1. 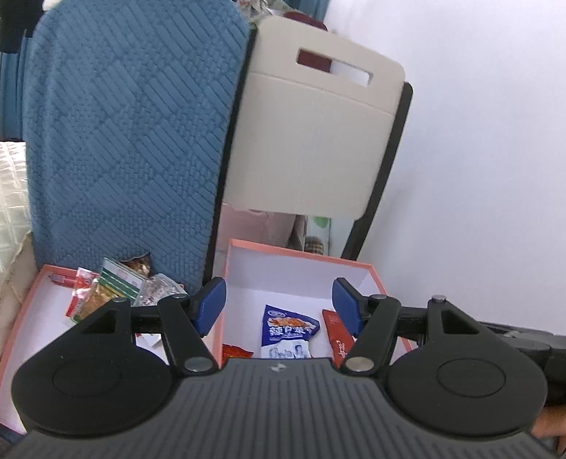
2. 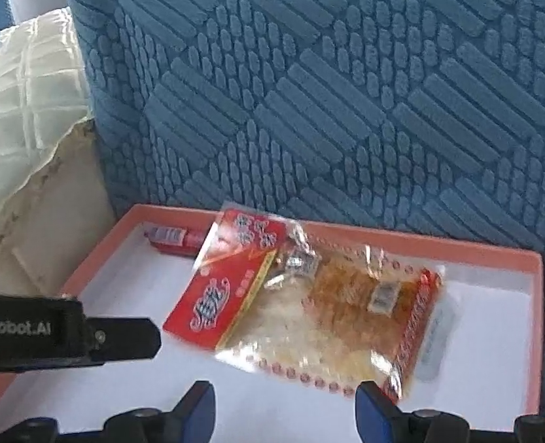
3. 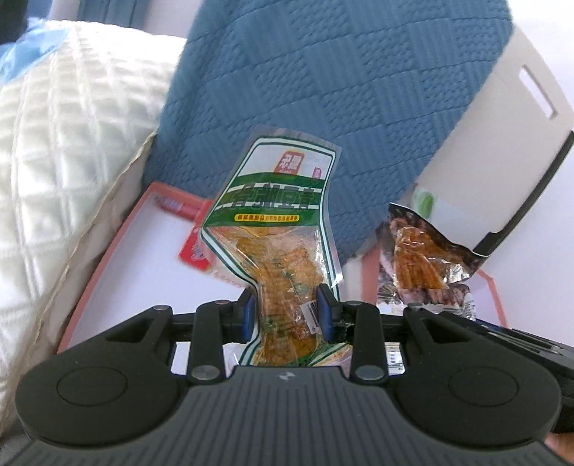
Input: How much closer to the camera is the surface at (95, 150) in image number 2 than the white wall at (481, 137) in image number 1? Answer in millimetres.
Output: 123
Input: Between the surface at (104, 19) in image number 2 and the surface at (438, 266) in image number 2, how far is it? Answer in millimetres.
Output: 268
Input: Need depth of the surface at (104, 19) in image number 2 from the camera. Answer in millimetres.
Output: 291
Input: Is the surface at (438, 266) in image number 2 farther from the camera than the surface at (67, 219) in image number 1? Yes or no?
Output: No.
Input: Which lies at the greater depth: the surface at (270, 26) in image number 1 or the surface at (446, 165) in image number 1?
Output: surface at (446, 165) in image number 1
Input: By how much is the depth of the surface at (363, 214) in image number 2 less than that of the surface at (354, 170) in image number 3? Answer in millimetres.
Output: 46
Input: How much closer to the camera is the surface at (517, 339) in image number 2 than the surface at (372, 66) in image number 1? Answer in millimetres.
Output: 166
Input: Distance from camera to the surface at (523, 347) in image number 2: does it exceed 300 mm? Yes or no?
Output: No.
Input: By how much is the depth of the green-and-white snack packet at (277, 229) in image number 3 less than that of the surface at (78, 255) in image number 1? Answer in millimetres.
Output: 264
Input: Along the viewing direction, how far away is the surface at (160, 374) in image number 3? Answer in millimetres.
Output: 57
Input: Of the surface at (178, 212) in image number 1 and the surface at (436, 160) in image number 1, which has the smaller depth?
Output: surface at (178, 212) in image number 1
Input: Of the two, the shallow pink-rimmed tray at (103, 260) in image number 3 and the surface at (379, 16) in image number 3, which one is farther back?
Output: shallow pink-rimmed tray at (103, 260) in image number 3
